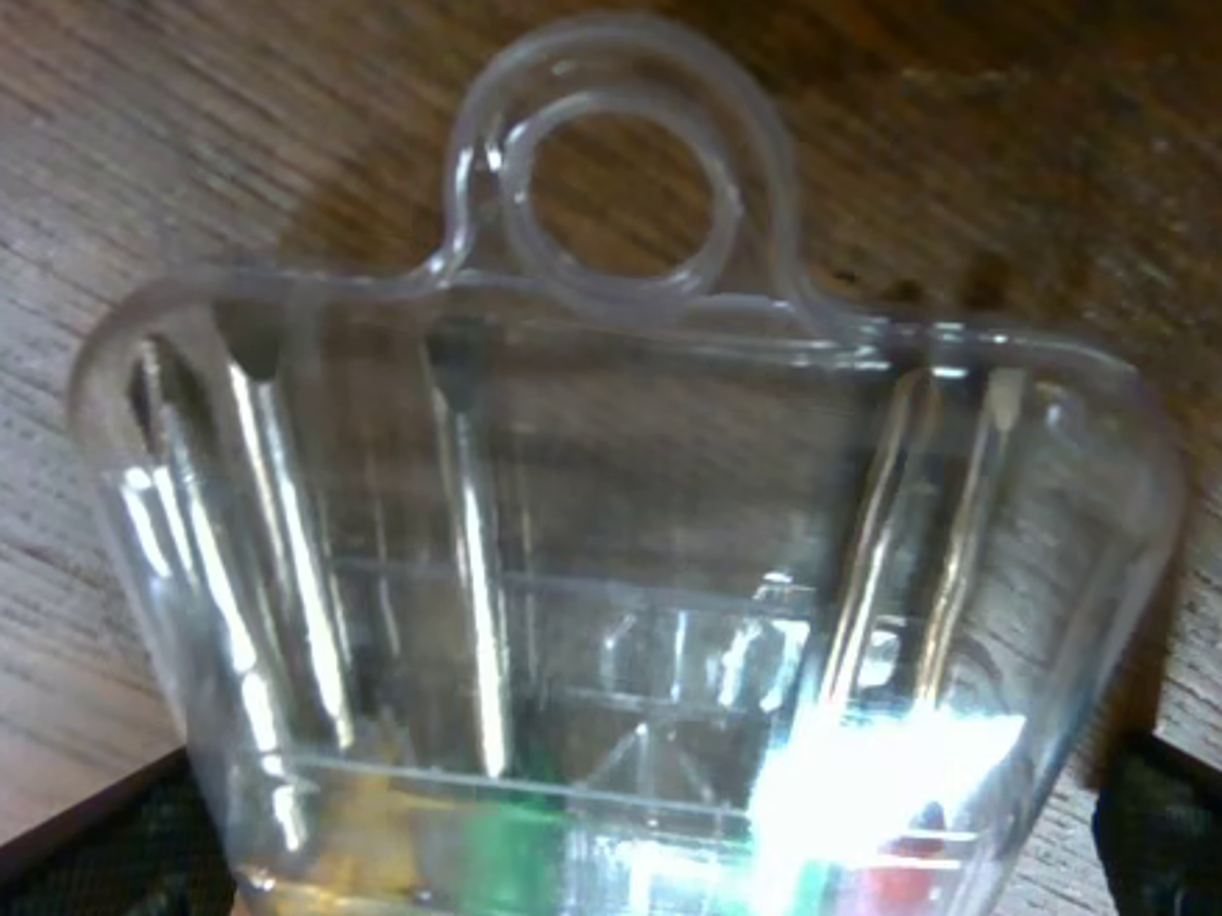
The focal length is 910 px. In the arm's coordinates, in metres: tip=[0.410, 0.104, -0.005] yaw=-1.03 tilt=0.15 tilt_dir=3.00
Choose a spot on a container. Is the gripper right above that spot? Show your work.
Container: pixel (641, 566)
Spot straight below the gripper: (669, 788)
Gap right in the image ≈ -0.003 m
Gap up in the image ≈ 0.028 m
Image right, in the arm's axes = (cos(yaw), sin(yaw)) = (cos(-1.03), sin(-1.03)) = (0.515, -0.857)
Image up, in the arm's axes = (-sin(yaw), cos(yaw)) = (0.857, 0.515)
Move = gap right × image right + gap up × image up = -0.003 × (0.515, -0.857) + 0.028 × (0.857, 0.515) = (0.022, 0.017) m
New position = tip + move = (0.410, 0.104) + (0.022, 0.017) = (0.432, 0.121) m
Length of the move = √(0.022² + 0.017²) = 0.028 m
Lined up (within 0.02 m)? 0.028 ≥ 0.02, so no
